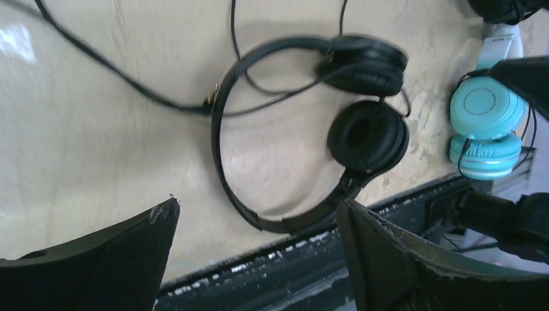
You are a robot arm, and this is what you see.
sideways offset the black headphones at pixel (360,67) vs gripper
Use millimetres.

It's 71 millimetres to the right.

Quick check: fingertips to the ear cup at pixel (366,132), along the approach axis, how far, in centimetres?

Roughly 10.4 centimetres.

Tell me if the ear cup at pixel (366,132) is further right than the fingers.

yes

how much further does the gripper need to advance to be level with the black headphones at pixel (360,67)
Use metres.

Looks like 0.114 metres.

